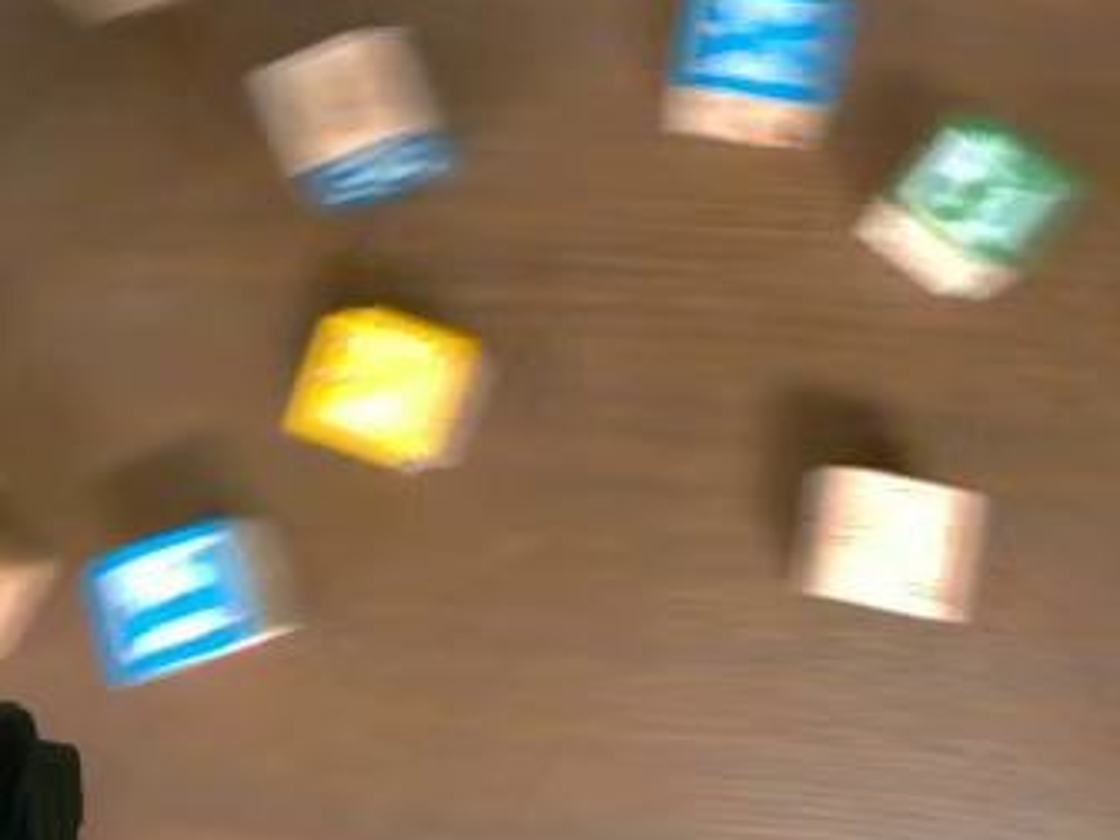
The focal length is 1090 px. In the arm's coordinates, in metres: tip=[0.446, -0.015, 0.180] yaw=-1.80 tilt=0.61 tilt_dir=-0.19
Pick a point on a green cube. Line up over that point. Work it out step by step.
Green cube: at (971, 209)
Where the gripper would land: (601, 640)
Gap right in the picture ≈ 0.090 m
Gap up in the picture ≈ 0.105 m
Picture right, in the arm's axes = (cos(yaw), sin(yaw)) = (cos(-1.80), sin(-1.80)) = (-0.227, -0.974)
Picture up, in the arm's axes = (-sin(yaw), cos(yaw)) = (0.974, -0.227)
Move = gap right * picture right + gap up * picture up = 0.090 * (-0.227, -0.974) + 0.105 * (0.974, -0.227) = (0.082, -0.111) m
New position = tip + move = (0.446, -0.015) + (0.082, -0.111) = (0.528, -0.126) m
Distance to move = sqrt(0.082^2 + (-0.111)^2) = 0.138 m
Lined up to begin with (within 0.02 m)? 0.138 >= 0.02, so no
